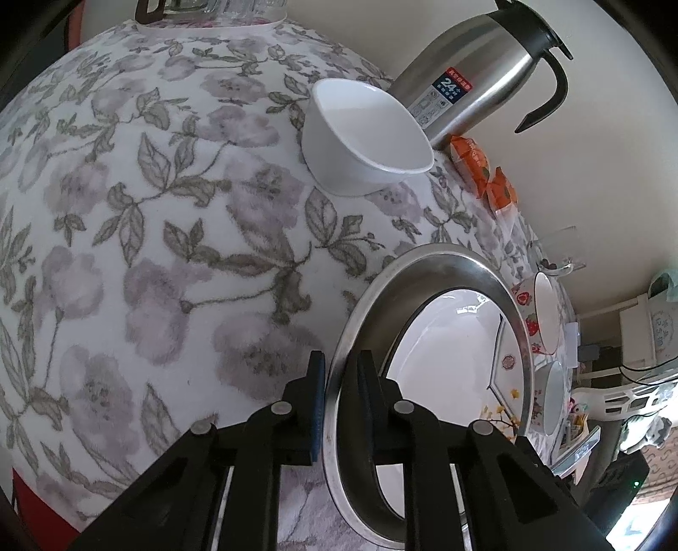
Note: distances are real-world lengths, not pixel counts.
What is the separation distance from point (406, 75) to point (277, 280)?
31.2 centimetres

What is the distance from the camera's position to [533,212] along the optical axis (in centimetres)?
44.4

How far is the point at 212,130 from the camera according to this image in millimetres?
169

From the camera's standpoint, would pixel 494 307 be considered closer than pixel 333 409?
No

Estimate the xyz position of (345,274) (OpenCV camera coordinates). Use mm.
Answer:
(6, -13, 198)

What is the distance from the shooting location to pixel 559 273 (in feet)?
1.099

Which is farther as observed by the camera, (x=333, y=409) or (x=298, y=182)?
(x=298, y=182)

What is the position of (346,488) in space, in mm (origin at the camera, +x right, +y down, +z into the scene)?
(4, 98, 102)

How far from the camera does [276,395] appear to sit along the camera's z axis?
0.155 metres

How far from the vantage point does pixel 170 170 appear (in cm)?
15.0

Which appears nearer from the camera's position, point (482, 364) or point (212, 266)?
point (212, 266)

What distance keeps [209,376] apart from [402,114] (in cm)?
26.9

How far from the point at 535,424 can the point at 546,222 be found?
44.6 cm

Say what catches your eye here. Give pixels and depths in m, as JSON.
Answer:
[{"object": "small white bowl", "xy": [364, 140], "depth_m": 0.240}]

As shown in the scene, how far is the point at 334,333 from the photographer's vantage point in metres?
0.184

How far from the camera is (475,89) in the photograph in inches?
7.98

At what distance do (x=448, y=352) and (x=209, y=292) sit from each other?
174mm

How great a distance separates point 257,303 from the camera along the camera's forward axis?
16.3cm
